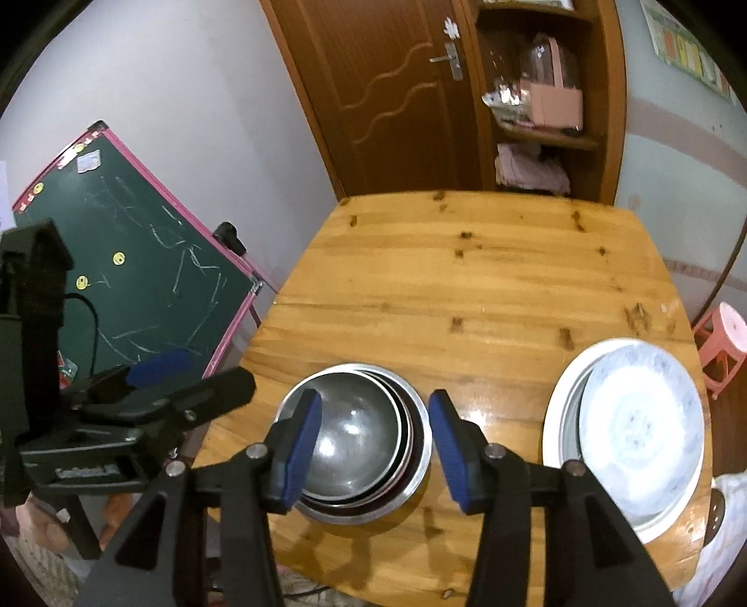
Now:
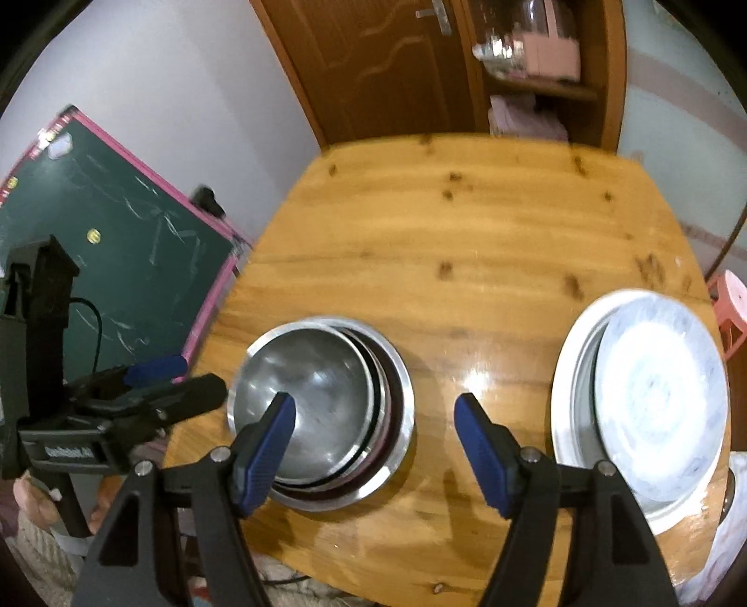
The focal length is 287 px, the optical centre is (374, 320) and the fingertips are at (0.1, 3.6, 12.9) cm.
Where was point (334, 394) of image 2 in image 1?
[363, 429]
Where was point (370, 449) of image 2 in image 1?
[393, 475]
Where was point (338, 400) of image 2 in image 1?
[366, 433]
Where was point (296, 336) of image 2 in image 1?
[329, 379]
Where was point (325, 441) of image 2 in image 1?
[353, 466]
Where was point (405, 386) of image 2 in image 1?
[425, 424]
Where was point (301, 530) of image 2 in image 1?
[324, 545]
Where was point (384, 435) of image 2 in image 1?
[406, 465]
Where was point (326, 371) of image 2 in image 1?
[356, 409]
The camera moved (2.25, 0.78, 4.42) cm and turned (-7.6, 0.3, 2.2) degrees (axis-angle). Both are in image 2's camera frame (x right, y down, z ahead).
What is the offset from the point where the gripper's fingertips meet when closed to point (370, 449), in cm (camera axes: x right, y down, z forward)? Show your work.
Same point in image 1: (393, 475)
Lens distortion: too large to triangulate
Depth by eye ≈ 16.3 cm
Right of the camera ≈ -0.2 cm
Down from the camera ≈ 7.9 cm
Offset = (right, down, depth) - fingertips = (-0.2, 7.9, 16.3) - (0.1, 3.6, 12.9) = (-0.3, 4.3, 3.4) cm
If I closed now, would that point be between the fingertips? no
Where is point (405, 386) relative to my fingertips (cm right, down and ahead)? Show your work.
Same point in image 1: (425, 424)
Lens distortion: too large to triangulate
Depth by eye ≈ 19.0 cm
Right of the camera = (x - centre x) · depth / focal length = (405 - 374) · 19.0 / 287 = 2.1 cm
Down from the camera = (y - centre y) · depth / focal length = (386 - 320) · 19.0 / 287 = 4.4 cm
Offset = (right, down, depth) - fingertips = (2.1, 4.4, 19.0) - (0.1, 3.6, 12.9) = (2.0, 0.8, 6.1) cm
If I closed now, would that point be between the fingertips? no
